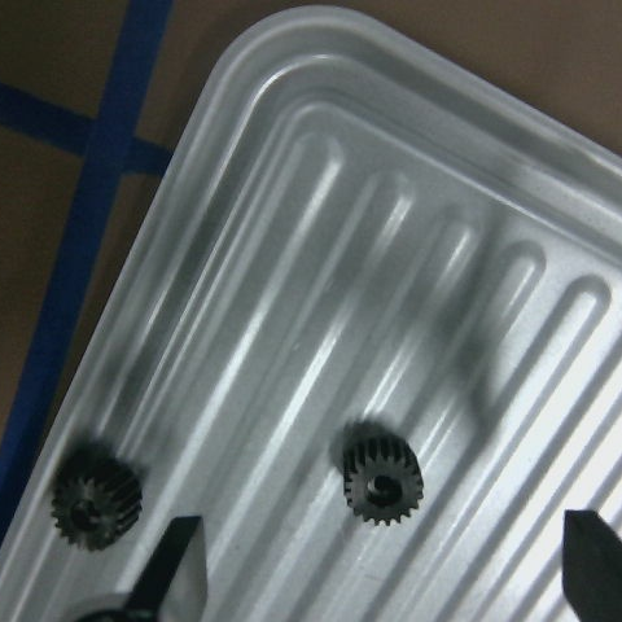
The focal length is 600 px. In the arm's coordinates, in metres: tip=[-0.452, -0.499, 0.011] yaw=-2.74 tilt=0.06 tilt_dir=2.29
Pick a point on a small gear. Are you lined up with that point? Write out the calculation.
Small gear: pixel (382, 478)
Going straight down, the gripper lands at: (379, 525)
Offset right in the image ≈ 0.002 m
Offset up in the image ≈ 0.011 m
Image right, in the arm's axes = (cos(yaw), sin(yaw)) = (cos(-2.74), sin(-2.74)) = (-0.920, -0.391)
Image up, in the arm's axes = (-sin(yaw), cos(yaw)) = (0.391, -0.920)
Move = offset right · image right + offset up · image up = 0.002 · (-0.920, -0.391) + 0.011 · (0.391, -0.920) = (0.002, -0.011) m
New position = tip + move = (-0.452, -0.499) + (0.002, -0.011) = (-0.450, -0.510) m
Length of the move = √(0.002² + (-0.011)²) = 0.011 m
Lined up (within 0.02 m)? 0.011 < 0.02, so yes
